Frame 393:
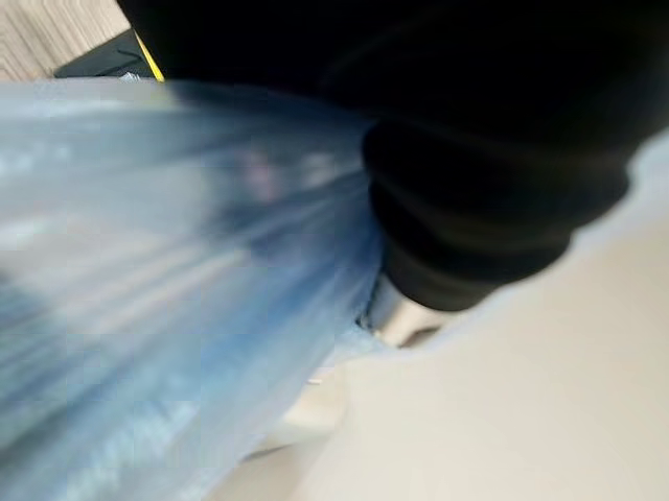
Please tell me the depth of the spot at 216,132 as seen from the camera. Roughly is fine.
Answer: 3 inches
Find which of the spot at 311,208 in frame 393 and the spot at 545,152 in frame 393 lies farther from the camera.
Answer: the spot at 311,208 in frame 393
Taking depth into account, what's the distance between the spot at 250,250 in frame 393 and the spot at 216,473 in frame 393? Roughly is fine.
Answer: 2 inches
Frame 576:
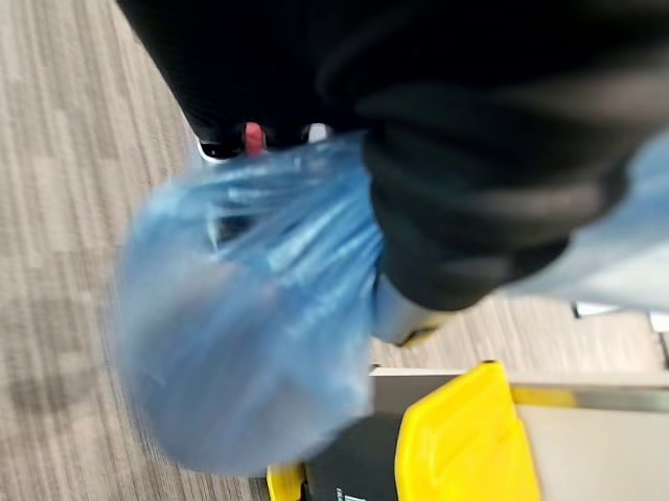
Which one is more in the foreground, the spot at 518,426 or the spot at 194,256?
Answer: the spot at 194,256
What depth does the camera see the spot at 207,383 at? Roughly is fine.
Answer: 4 inches
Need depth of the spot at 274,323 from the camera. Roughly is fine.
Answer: 4 inches
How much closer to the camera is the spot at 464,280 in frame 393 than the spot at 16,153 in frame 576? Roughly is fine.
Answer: 18 inches
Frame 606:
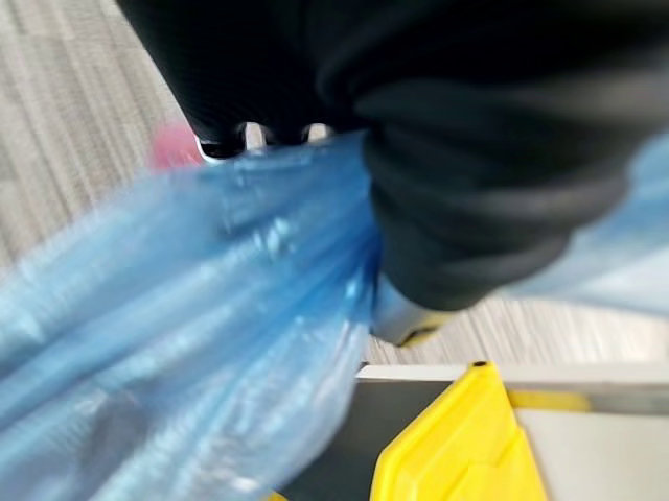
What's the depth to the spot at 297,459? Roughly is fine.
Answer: 5 inches
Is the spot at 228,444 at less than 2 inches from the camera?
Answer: no
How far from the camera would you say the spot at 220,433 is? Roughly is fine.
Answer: 4 inches
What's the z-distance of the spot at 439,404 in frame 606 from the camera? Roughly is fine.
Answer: 16 inches
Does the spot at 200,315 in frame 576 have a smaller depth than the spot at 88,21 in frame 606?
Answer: yes
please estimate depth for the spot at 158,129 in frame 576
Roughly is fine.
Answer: 26 inches
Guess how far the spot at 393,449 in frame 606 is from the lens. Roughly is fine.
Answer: 14 inches
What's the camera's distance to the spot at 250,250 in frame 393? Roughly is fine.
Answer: 3 inches
